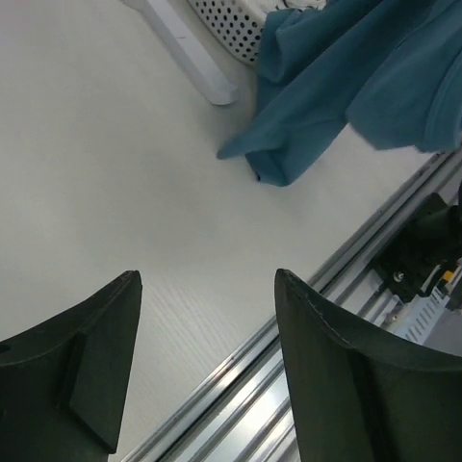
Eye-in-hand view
The horizontal offset in the image from the tool tip to the white basket at 236,21 is 3.3 cm right.
The cloth at 412,71 lies roughly 22.0 cm from the fingertips.
